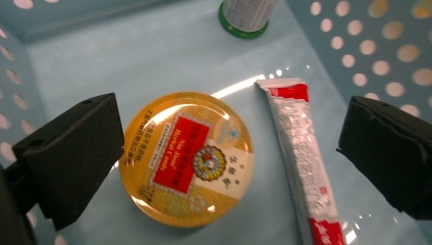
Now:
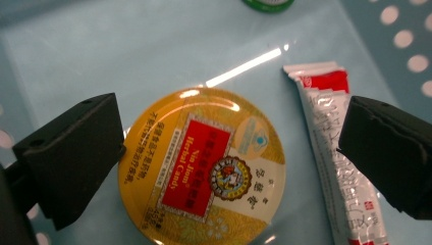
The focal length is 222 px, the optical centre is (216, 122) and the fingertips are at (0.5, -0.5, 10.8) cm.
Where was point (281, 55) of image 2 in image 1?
[256, 73]
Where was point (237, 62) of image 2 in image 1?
[219, 77]
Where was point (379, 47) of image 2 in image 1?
[333, 67]
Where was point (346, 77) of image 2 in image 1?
[306, 89]
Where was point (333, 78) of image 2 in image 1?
[295, 89]
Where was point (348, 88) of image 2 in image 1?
[308, 97]
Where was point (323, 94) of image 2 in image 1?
[286, 101]
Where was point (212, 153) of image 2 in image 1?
[195, 143]
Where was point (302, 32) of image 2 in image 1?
[273, 54]
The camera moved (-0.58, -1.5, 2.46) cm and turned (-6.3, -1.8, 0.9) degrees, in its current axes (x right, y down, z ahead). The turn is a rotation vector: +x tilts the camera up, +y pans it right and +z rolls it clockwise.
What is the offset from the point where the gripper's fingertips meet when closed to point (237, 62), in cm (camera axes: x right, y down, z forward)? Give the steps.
In image 1: (219, 77)
Lens distortion: small
Without the rotation = (219, 77) rotated by (6.3, 1.8, -0.9) degrees = (225, 51)
Shift in x = 225 − 237 = -12 px
Pixels from centre = 225 − 216 = 9 px
Depth = (focal length × move right − pixels from centre × move ahead) / shift = (222 × (-0.58) − 9 × 2.46) / (-12) = (-128.76 − 22.14) / (-12) = -150.9 / (-12) = 12.6 cm
Right of the camera = (x − centre x) × depth / focal length = (237 − 216) × 12.6 / 222 = 1.2 cm
Down from the camera = (y − centre y) × depth / focal length = (62 − 122) × 12.6 / 222 = -3.4 cm
From the fingertips = (right, down, depth) − fingertips = (1.2, -3.4, 12.6) − (0.5, -0.5, 10.8) = (0.7, -2.9, 1.8) cm
Between the fingers? no
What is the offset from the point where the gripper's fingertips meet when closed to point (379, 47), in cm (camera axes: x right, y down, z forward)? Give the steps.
In image 1: (333, 67)
Lens distortion: small
Without the rotation = (333, 67) rotated by (6.3, 1.8, -0.9) degrees = (345, 37)
Shift in x = 345 − 379 = -34 px
Pixels from centre = 345 − 216 = 129 px
Depth = (focal length × move right − pixels from centre × move ahead) / shift = (222 × (-0.58) − 129 × 2.46) / (-34) = (-128.76 − 317.34) / (-34) = -446.1 / (-34) = 13.1 cm
Right of the camera ≈ 9.8 cm
Down from the camera ≈ -4.5 cm
From the fingertips = (right, down, depth) − fingertips = (9.8, -4.5, 13.1) − (0.5, -0.5, 10.8) = (9.3, -4.0, 2.3) cm
Between the fingers? no
